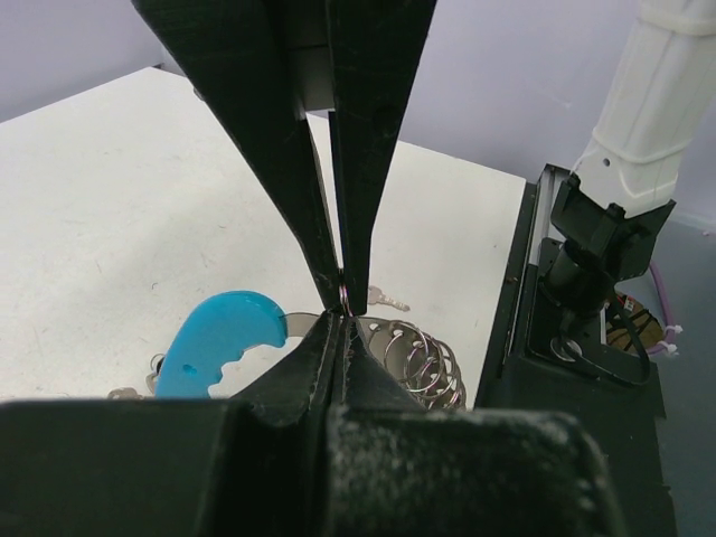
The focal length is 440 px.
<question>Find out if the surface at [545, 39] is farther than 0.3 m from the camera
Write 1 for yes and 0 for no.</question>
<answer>1</answer>
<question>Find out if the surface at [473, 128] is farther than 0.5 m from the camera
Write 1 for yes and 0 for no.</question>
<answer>1</answer>
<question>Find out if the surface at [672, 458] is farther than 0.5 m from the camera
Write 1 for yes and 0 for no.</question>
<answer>0</answer>
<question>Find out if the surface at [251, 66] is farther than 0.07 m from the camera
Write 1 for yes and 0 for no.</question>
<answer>1</answer>
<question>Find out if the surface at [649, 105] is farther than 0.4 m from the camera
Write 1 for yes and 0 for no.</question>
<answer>0</answer>
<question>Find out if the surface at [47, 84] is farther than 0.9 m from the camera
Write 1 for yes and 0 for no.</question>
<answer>0</answer>
